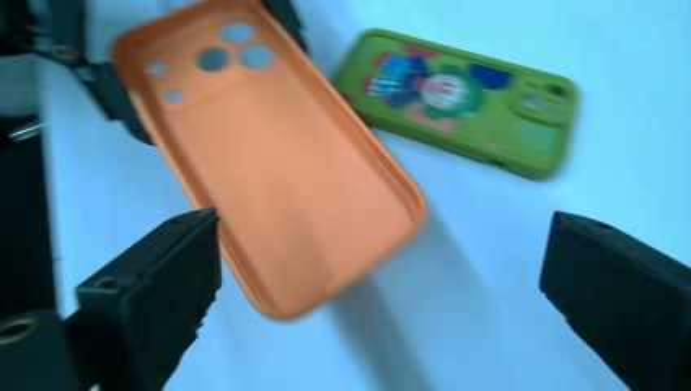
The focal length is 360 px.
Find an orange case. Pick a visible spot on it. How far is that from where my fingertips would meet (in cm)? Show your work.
Where the fingertips would meet: pixel (373, 216), depth ≈ 11.2 cm
Orange case: pixel (277, 171), depth ≈ 15.6 cm
Ahead = object depth − fingertip depth = 15.6 − 11.2 = 4.4 cm
Right of the fingertips ≈ -3.8 cm
Down from the fingertips ≈ -1.7 cm
Total distance = √(ahead² + right² + down²) = √(4.4² + (-3.8)² + (-1.7)²) = 6.1 cm
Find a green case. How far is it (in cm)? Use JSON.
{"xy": [465, 93], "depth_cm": 22.6}
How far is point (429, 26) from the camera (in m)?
0.271
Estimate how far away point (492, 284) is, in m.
0.183
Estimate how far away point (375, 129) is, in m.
0.231
